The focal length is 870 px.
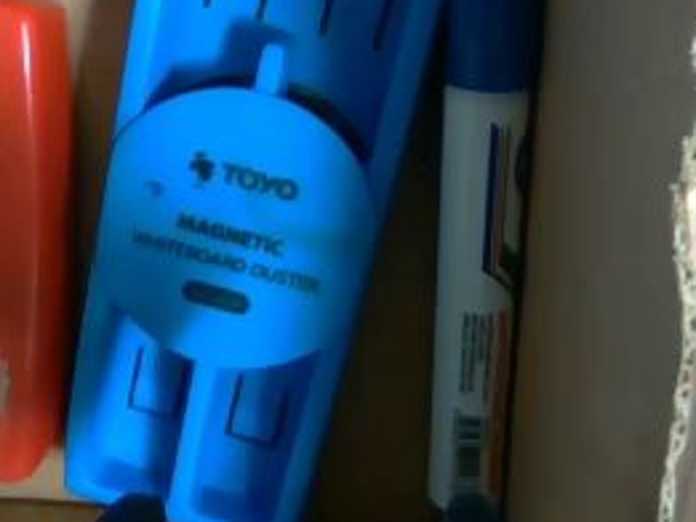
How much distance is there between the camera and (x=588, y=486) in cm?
11.7

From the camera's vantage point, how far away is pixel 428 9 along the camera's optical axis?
15.0 cm

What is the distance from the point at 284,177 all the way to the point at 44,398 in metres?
0.076

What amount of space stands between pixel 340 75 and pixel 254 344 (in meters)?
0.054

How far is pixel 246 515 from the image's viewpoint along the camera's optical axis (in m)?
0.188

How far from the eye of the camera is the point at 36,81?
6.35 inches

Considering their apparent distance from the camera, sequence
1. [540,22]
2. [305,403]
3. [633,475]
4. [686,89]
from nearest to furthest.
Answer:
[686,89]
[633,475]
[540,22]
[305,403]

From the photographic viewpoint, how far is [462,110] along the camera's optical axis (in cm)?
15.0

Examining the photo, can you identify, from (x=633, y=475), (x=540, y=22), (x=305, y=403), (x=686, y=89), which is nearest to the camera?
(x=686, y=89)

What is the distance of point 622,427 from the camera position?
0.101 m

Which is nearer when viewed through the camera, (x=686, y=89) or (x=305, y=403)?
(x=686, y=89)

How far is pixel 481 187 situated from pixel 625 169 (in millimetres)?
58

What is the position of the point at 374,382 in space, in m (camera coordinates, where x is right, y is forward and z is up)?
(0.006, 0.195, -0.027)

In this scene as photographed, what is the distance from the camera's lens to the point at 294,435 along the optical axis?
179 millimetres

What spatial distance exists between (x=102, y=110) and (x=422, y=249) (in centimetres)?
7.3

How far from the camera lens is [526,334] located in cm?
16.0

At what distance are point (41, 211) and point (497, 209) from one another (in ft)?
0.291

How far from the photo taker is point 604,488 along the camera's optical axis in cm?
10.9

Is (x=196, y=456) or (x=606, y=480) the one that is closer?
(x=606, y=480)

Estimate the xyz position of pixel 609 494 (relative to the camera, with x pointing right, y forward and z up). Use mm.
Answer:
(31, 106, -28)

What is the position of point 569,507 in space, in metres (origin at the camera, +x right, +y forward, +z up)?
(0.031, 0.127, -0.035)

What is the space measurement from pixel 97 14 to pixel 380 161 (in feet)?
0.217

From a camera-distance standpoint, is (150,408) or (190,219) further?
(150,408)
